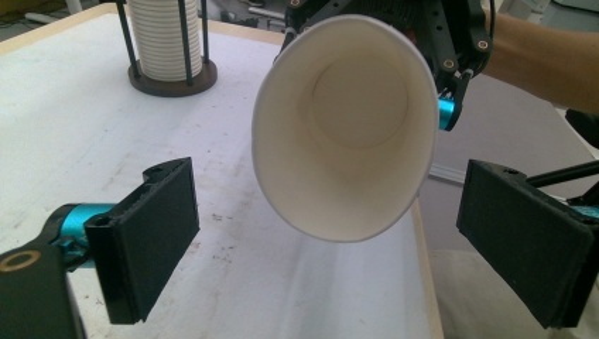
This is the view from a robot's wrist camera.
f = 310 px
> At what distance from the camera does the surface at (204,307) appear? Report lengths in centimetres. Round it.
About 19 centimetres from the camera.
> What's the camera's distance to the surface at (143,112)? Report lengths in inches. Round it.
Maybe 13 inches.
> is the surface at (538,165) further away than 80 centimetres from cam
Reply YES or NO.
YES.
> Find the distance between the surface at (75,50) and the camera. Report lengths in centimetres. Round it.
It's about 42 centimetres away.
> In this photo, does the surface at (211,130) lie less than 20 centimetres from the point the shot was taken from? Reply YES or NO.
NO.
